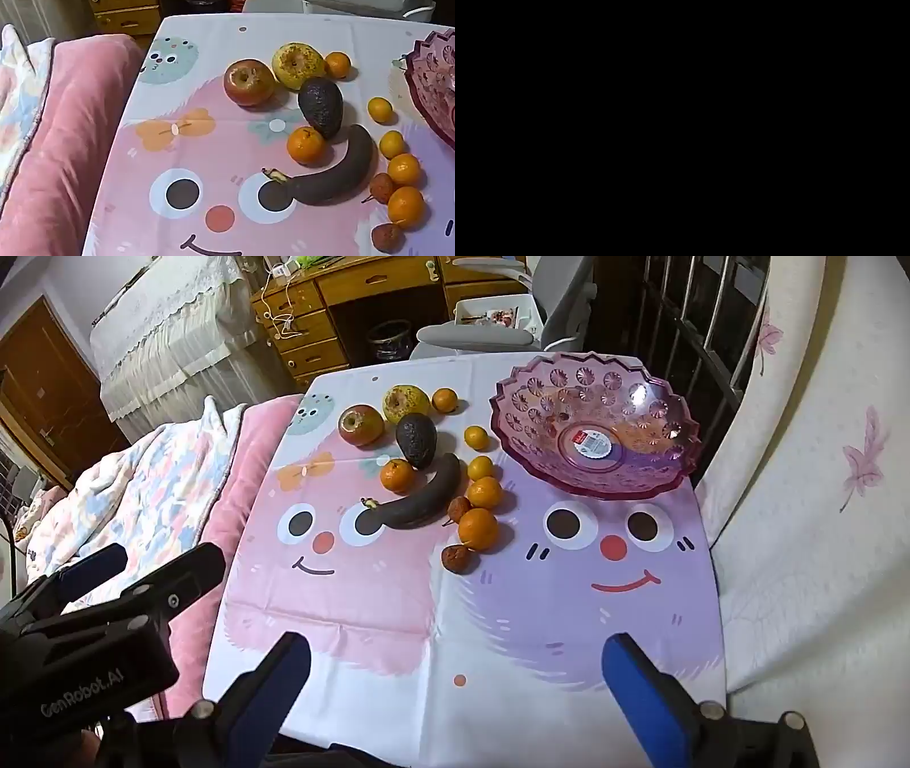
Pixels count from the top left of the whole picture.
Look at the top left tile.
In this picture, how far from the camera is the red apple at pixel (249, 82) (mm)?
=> About 459 mm from the camera.
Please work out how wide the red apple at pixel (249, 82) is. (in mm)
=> Around 70 mm, I'd say.
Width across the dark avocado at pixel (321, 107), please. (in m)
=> The dark avocado at pixel (321, 107): about 0.054 m.
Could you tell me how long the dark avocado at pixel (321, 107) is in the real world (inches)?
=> Looks like 3.0 in.
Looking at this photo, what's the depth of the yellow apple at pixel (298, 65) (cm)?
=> Somewhere near 47.9 cm.
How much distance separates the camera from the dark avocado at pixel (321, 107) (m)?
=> Somewhere near 0.437 m.
